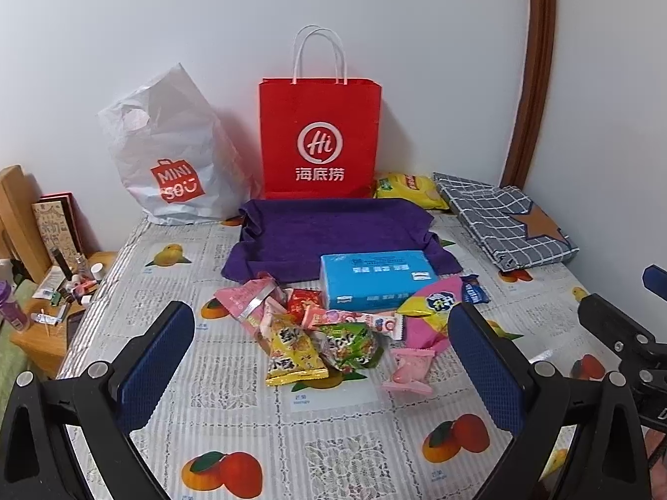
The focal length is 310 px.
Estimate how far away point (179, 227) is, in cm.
57.8
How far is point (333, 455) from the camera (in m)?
0.233
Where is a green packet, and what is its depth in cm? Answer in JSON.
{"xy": [347, 345], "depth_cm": 30.9}
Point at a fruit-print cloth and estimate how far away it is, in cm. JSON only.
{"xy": [345, 449], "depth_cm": 24.0}
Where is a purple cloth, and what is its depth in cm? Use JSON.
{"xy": [284, 238], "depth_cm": 55.7}
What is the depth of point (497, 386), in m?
0.068
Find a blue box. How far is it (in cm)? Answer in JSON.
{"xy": [356, 281], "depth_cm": 38.5}
